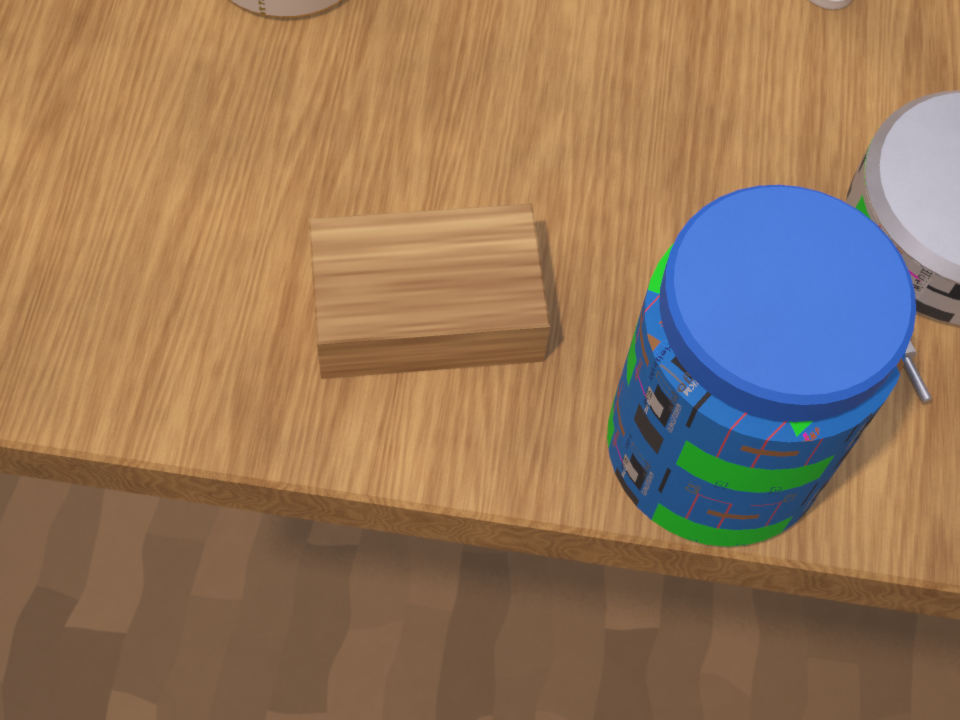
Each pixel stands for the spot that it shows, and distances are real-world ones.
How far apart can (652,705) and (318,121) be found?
3.147ft

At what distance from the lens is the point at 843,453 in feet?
1.404

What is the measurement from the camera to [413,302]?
0.488 metres

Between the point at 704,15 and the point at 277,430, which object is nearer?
the point at 277,430

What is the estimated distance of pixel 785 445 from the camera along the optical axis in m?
0.401

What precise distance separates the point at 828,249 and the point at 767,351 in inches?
1.51

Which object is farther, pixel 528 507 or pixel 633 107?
pixel 633 107

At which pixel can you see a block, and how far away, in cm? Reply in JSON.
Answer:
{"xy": [428, 290], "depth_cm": 49.0}

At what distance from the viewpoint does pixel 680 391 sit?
0.404 m

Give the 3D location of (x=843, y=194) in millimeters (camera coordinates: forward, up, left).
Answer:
(549, 63, -138)

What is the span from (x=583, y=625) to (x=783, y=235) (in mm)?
1052

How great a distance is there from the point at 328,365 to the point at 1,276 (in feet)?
0.411

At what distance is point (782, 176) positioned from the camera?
55.1 centimetres

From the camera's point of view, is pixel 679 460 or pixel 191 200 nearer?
pixel 679 460

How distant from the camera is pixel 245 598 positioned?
1.412 metres

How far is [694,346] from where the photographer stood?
1.279ft

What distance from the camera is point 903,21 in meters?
0.588

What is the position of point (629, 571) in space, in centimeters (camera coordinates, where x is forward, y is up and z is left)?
(144.3, -21.1, -14.9)
